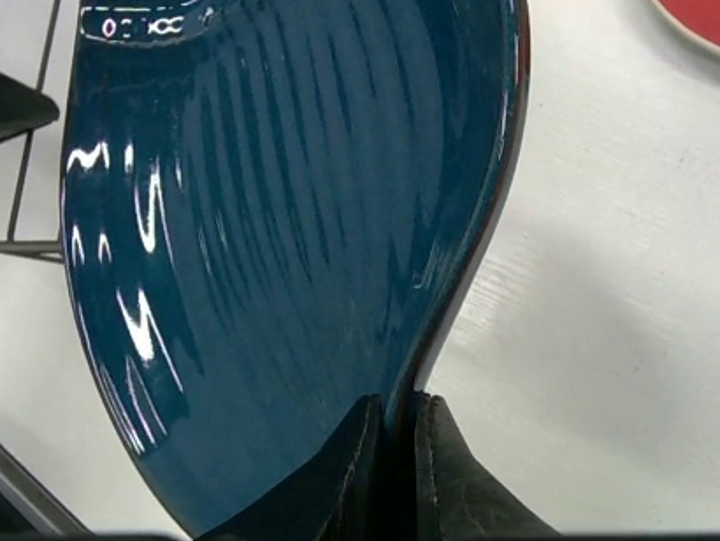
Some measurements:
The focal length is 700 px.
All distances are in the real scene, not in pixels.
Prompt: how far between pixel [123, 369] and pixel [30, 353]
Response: 34.3 cm

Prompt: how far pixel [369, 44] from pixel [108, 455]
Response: 36.3 cm

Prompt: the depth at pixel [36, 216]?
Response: 53.1 cm

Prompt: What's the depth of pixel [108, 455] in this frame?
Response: 44.2 cm

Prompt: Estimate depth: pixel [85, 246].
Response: 20.2 cm

